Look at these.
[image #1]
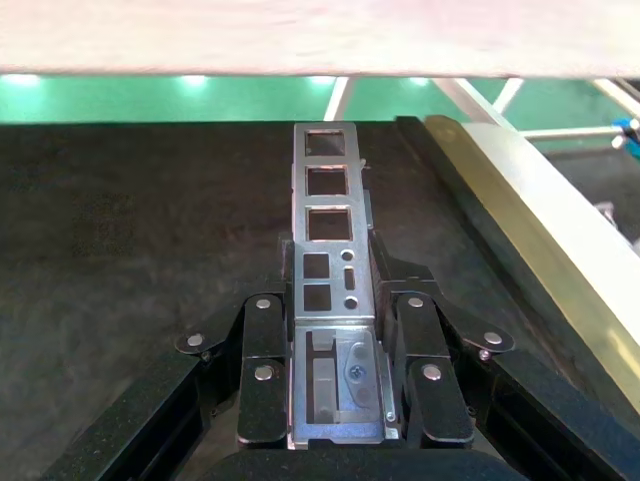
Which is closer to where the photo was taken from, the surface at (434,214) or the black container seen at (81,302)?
black container seen at (81,302)
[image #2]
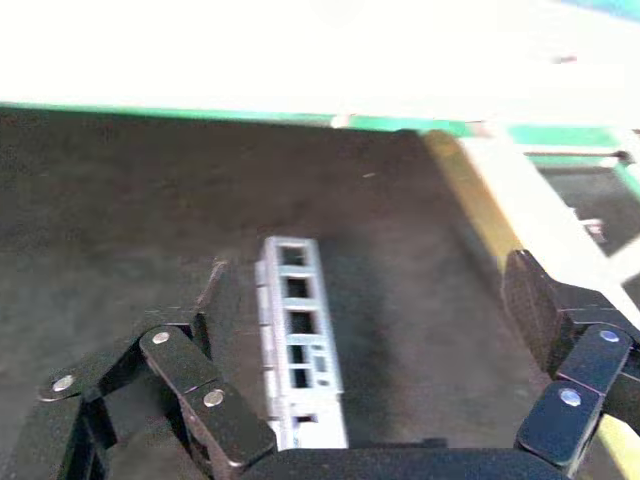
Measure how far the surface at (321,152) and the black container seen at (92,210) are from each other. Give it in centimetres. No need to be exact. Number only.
17
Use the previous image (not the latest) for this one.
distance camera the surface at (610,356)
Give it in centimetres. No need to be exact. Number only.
27
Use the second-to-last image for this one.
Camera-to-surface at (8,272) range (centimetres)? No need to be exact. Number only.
22
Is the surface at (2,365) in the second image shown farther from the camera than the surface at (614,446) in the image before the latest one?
yes
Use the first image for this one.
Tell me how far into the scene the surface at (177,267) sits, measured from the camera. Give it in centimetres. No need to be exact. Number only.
25
